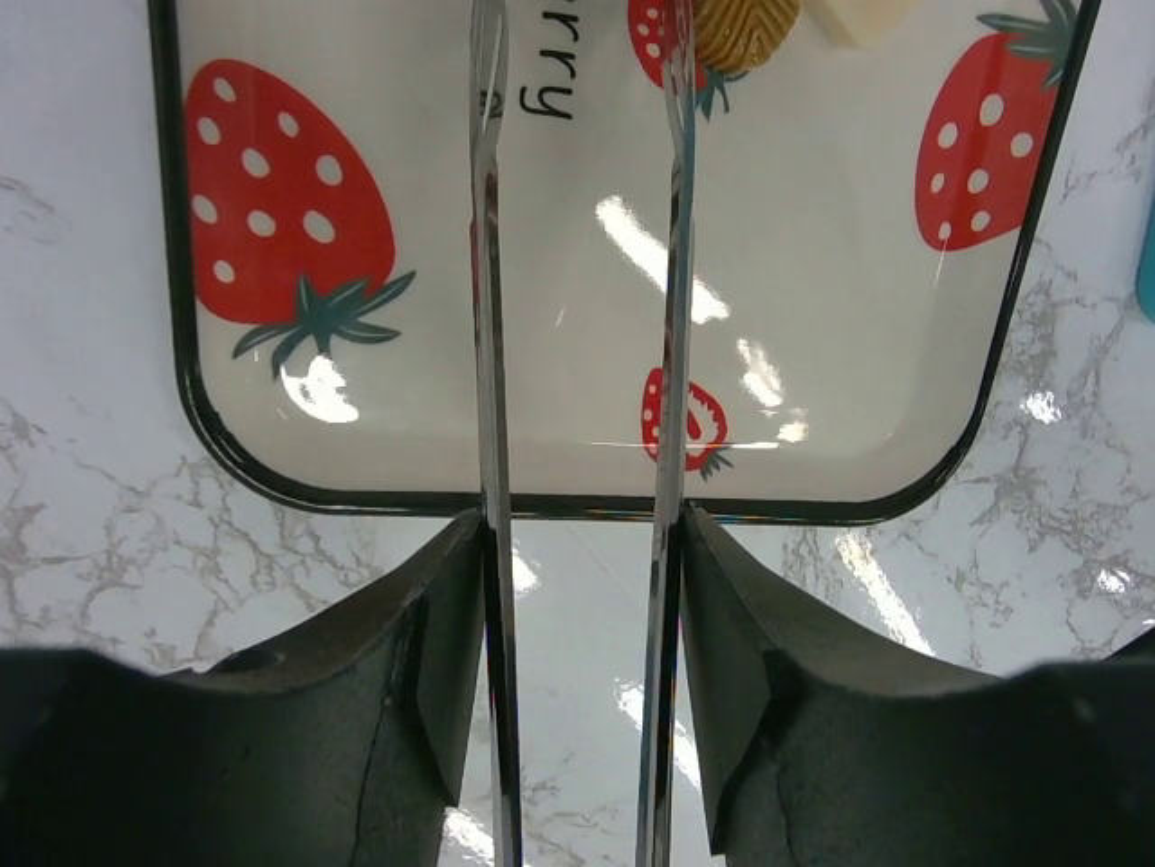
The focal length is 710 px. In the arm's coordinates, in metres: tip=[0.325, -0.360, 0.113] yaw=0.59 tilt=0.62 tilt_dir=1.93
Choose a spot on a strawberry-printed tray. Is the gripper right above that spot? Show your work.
Strawberry-printed tray: at (872, 179)
Spot straight below the gripper: (539, 415)
Offset right in the picture ≈ 0.112 m
Offset up in the picture ≈ 0.075 m
Picture right, in the arm's axes = (cos(yaw), sin(yaw)) = (cos(0.59), sin(0.59)) = (0.831, 0.556)
Picture up, in the arm's axes = (-sin(yaw), cos(yaw)) = (-0.556, 0.831)
Move = offset right * picture right + offset up * picture up = 0.112 * (0.831, 0.556) + 0.075 * (-0.556, 0.831) = (0.051, 0.125) m
Target = tip + move = (0.325, -0.360) + (0.051, 0.125) = (0.376, -0.235) m
Length of the move = sqrt(0.051^2 + 0.125^2) = 0.135 m
Lined up (within 0.02 m)? 0.135 >= 0.02, so no
